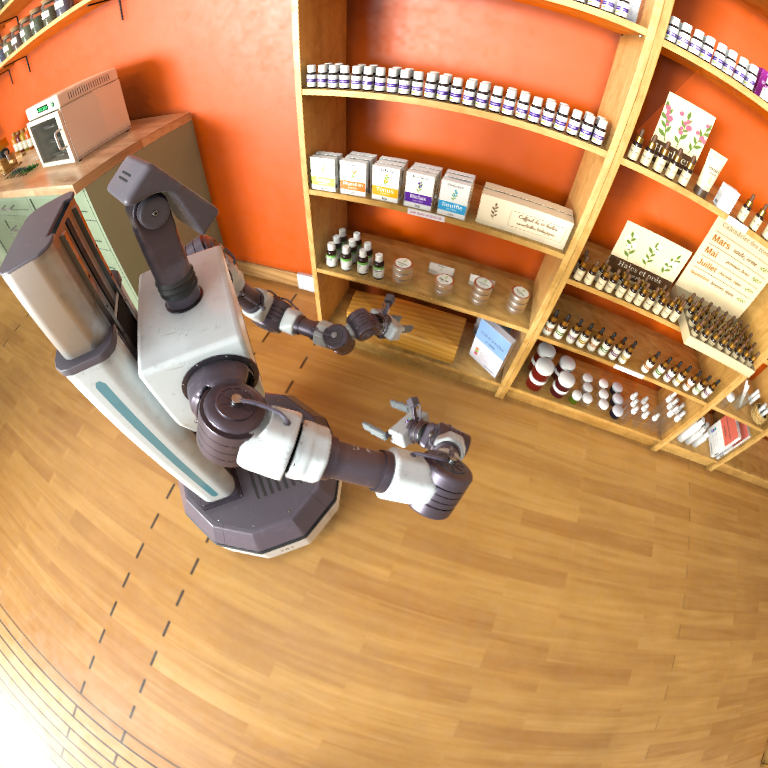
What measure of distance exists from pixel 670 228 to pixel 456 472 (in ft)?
3.610

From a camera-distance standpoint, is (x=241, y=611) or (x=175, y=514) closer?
(x=241, y=611)

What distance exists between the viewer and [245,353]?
0.531 metres

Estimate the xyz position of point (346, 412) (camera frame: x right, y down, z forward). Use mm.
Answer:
(-144, 110, 1431)

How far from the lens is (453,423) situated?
142.5 cm

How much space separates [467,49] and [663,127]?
1.861 feet

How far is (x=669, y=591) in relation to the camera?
102.8cm

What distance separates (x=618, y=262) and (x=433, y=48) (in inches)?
33.26

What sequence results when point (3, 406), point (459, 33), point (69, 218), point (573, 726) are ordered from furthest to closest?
point (3, 406) → point (573, 726) → point (459, 33) → point (69, 218)

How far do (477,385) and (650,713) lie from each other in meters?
1.587

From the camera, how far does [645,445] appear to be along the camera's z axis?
139.2 centimetres

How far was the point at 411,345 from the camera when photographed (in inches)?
57.63

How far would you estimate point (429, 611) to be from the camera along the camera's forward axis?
3.420ft

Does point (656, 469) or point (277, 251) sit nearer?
point (656, 469)

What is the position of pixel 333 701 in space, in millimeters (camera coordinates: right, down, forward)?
(-157, 986, 860)

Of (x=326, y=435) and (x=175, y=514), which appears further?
(x=175, y=514)

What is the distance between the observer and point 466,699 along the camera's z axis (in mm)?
871

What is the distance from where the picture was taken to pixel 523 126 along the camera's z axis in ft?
2.175

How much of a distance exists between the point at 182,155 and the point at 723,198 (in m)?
1.855

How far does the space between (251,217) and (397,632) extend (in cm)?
176.3

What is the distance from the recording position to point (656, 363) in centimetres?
112.9

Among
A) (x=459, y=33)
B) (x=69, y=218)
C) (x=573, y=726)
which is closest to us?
(x=69, y=218)

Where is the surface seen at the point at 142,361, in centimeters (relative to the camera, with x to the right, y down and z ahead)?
(-35.4, -3.3, 46.9)
